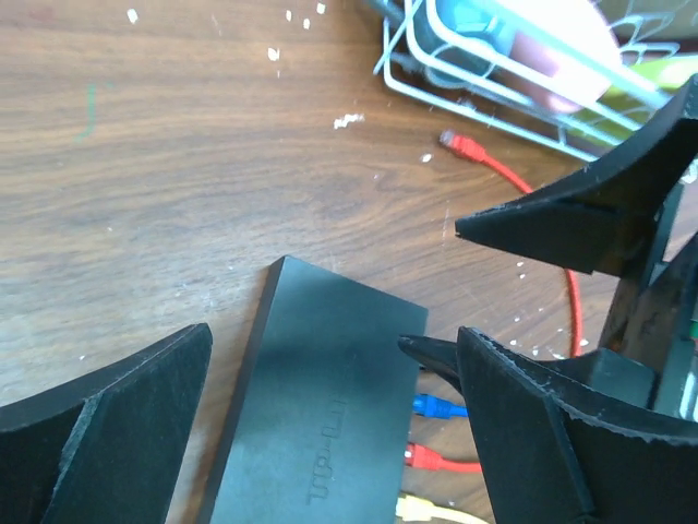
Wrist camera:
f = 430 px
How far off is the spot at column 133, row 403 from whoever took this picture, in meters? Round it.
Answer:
0.10 meters
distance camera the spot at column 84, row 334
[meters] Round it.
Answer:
0.20 meters
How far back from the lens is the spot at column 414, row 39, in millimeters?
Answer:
276 millimeters
